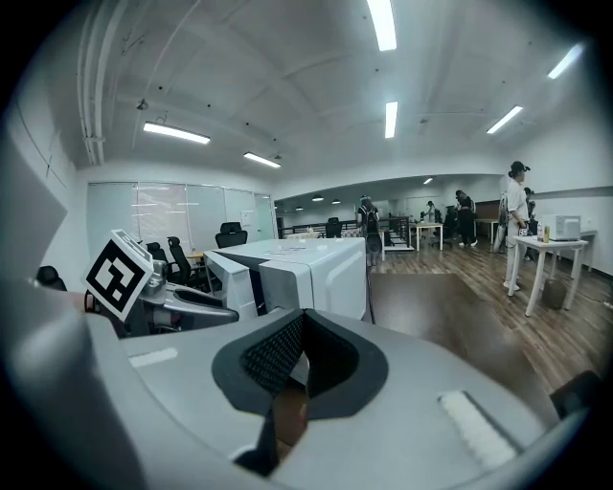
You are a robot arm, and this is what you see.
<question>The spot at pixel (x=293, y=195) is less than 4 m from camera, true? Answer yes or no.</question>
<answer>no</answer>
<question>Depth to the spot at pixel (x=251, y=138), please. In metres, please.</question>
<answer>I'd estimate 3.296 m.</answer>
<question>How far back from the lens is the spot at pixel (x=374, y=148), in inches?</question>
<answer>Depth: 143.7 in.</answer>
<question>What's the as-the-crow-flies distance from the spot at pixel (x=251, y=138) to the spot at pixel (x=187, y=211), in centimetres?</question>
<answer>249.9 cm or so.</answer>
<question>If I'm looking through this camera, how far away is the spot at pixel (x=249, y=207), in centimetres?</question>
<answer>The camera is 453.7 cm from the spot at pixel (x=249, y=207).</answer>
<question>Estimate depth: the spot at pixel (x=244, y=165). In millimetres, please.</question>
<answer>Looks like 4229 mm.</answer>
